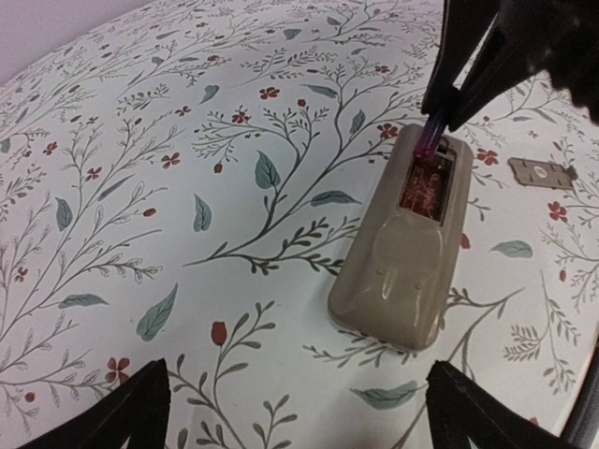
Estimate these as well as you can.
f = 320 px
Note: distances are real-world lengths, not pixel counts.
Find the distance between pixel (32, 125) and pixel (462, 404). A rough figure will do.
39 centimeters
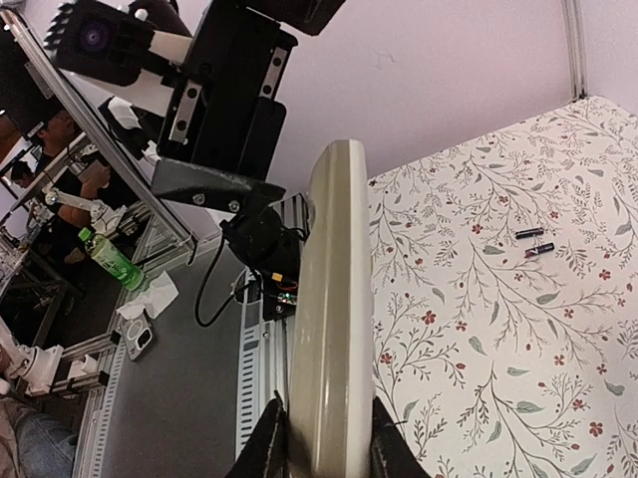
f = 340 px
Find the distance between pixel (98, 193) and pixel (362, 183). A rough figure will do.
142 centimeters
